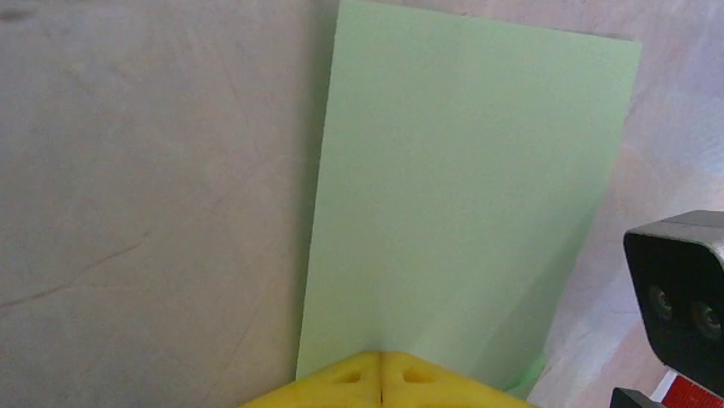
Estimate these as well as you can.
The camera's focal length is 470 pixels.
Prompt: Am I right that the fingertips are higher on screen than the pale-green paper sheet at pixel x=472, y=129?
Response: No

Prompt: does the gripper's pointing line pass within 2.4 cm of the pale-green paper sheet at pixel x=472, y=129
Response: No

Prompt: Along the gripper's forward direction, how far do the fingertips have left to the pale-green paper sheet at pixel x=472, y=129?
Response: 16 mm

